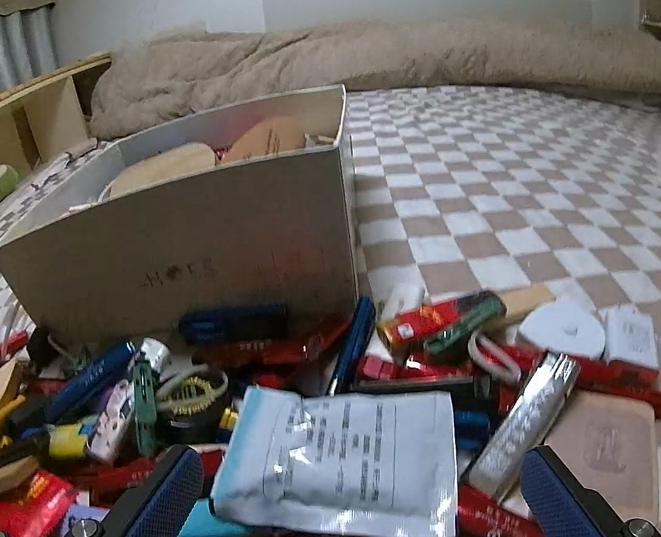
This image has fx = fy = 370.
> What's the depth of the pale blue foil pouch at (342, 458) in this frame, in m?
Around 0.129 meters
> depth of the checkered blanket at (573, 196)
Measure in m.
Around 0.360 meters
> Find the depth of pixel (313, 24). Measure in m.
Around 1.001 meters
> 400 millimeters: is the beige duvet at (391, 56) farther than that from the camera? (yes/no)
Yes
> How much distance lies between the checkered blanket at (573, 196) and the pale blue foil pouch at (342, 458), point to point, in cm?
Around 39.1 centimeters
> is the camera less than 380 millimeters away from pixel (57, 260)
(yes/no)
Yes
